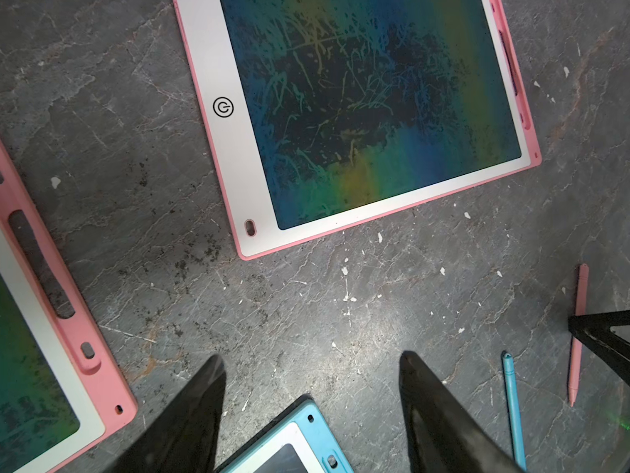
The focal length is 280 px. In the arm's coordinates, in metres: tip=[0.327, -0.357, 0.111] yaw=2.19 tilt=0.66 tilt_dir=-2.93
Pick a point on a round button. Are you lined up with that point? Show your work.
Round button: pixel (223, 106)
Going straight down, the gripper lands at: (271, 317)
Error right in the picture ~ -0.035 m
Error up in the picture ~ 0.129 m
Picture right, in the arm's axes = (cos(yaw), sin(yaw)) = (cos(2.19), sin(2.19)) = (-0.580, 0.814)
Picture up, in the arm's axes = (-sin(yaw), cos(yaw)) = (-0.814, -0.580)
Move = error right * picture right + error up * picture up = -0.035 * (-0.580, 0.814) + 0.129 * (-0.814, -0.580) = (-0.085, -0.103) m
New position = tip + move = (0.327, -0.357) + (-0.085, -0.103) = (0.242, -0.460) m
Distance to move = sqrt((-0.085)**2 + (-0.103)**2) = 0.134 m
Lined up (within 0.02 m)? 0.134 >= 0.02, so no
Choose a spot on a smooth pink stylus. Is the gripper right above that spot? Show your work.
Smooth pink stylus: pixel (584, 268)
Going straight down, the gripper lands at: (271, 317)
Error right in the picture ~ 0.293 m
Error up in the picture ~ 0.025 m
Picture right, in the arm's axes = (cos(yaw), sin(yaw)) = (cos(2.19), sin(2.19)) = (-0.580, 0.814)
Picture up, in the arm's axes = (-sin(yaw), cos(yaw)) = (-0.814, -0.580)
Move = error right * picture right + error up * picture up = 0.293 * (-0.580, 0.814) + 0.025 * (-0.814, -0.580) = (-0.190, 0.224) m
New position = tip + move = (0.327, -0.357) + (-0.190, 0.224) = (0.137, -0.133) m
Distance to move = sqrt((-0.190)**2 + 0.224**2) = 0.294 m
Lined up (within 0.02 m)? 0.294 >= 0.02, so no
